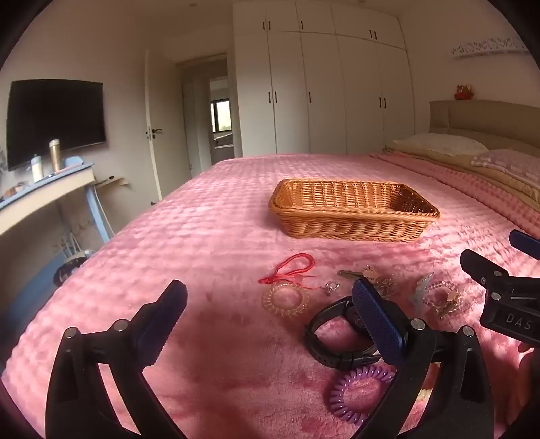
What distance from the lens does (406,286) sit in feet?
0.67

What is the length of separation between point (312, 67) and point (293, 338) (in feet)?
7.69

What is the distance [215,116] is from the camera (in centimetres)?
389.6

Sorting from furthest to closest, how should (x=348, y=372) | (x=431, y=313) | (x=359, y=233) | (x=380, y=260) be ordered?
(x=359, y=233) → (x=380, y=260) → (x=431, y=313) → (x=348, y=372)

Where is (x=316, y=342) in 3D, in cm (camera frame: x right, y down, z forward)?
(3.6, 9.4, 14.1)

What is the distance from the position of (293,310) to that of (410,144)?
1544 millimetres

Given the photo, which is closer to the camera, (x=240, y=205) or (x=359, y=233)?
(x=359, y=233)

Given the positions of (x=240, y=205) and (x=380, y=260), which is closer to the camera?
(x=380, y=260)

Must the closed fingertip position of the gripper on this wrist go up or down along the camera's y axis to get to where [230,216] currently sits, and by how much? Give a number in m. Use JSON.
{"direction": "up", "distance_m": 0.050}

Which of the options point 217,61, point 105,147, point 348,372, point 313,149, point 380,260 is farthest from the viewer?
point 217,61

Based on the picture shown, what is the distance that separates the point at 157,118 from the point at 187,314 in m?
2.42

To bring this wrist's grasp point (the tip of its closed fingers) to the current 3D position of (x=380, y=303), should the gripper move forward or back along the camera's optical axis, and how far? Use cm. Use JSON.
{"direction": "back", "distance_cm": 5.6}

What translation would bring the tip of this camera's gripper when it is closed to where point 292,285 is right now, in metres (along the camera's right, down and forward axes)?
(0.026, 0.037, 0.102)

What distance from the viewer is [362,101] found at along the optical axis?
1819 mm

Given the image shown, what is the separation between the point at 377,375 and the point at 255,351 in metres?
0.10

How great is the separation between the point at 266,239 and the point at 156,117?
2306 millimetres

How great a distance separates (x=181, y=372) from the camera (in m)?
0.13

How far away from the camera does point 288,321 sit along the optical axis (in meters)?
0.18

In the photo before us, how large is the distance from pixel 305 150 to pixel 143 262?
2.06m

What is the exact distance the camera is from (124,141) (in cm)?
147.6

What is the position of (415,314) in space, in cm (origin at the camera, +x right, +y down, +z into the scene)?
(15.5, 9.6, 16.4)

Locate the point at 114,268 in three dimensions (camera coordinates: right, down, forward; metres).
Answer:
(-0.255, 0.074, 0.266)

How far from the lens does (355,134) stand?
1980 mm

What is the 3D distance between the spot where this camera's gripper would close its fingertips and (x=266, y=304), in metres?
0.09

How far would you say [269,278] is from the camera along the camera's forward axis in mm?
244

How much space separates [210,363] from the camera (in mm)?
141

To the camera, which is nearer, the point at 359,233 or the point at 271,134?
the point at 359,233
